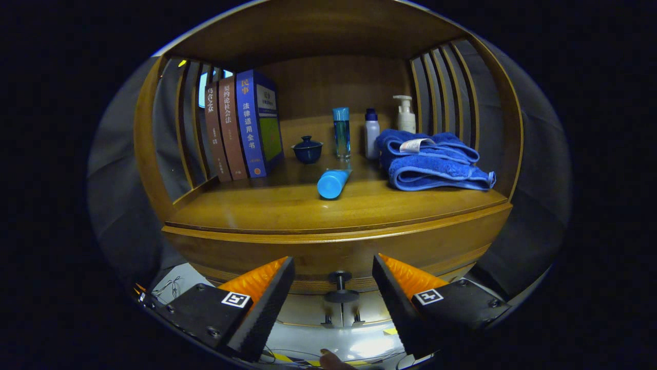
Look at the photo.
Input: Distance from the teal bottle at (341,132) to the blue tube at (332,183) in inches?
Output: 8.2 inches
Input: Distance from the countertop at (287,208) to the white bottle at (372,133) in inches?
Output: 10.5 inches
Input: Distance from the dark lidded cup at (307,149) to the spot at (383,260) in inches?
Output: 11.6 inches
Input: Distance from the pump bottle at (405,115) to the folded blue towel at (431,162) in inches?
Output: 8.9 inches
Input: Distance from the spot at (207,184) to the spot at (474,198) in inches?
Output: 18.2 inches
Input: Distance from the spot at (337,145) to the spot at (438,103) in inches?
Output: 10.8 inches
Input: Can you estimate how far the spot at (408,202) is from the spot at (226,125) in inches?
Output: 14.1 inches
